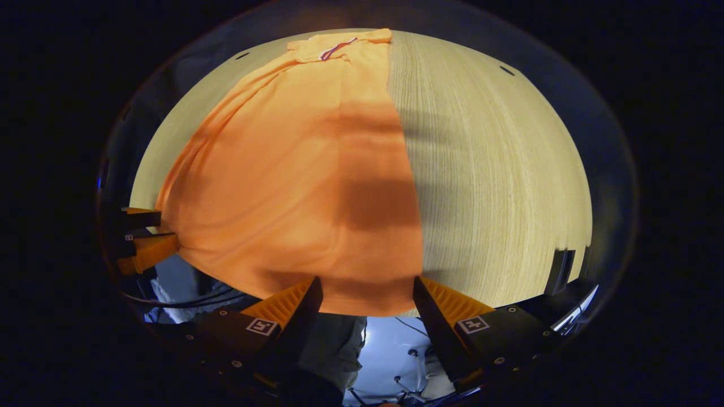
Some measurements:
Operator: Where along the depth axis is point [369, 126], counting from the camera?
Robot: 5.9in
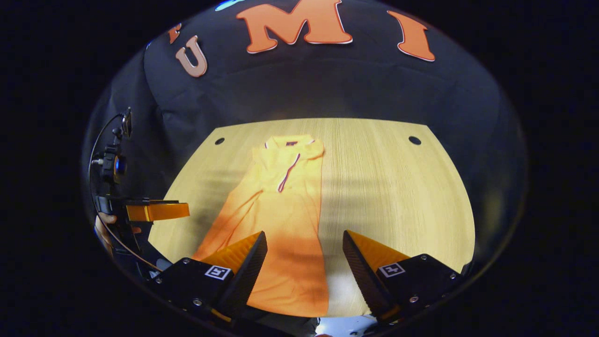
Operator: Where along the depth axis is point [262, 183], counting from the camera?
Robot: 14.5in
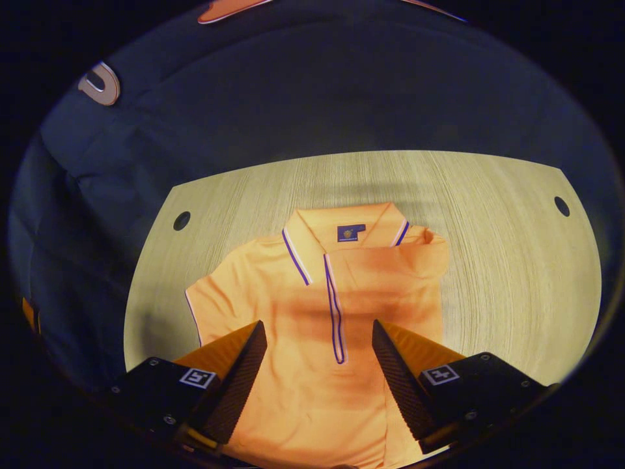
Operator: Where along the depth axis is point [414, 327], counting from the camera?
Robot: 7.6in
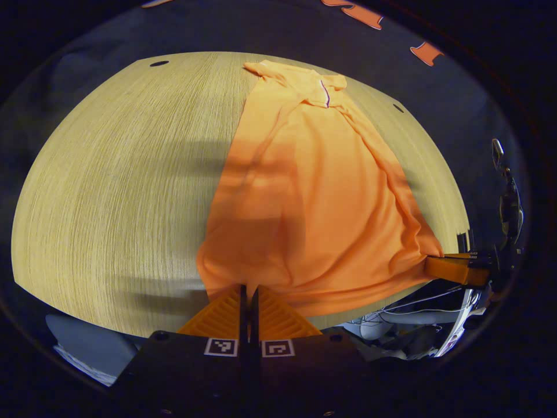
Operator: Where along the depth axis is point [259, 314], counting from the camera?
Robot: 3.9in
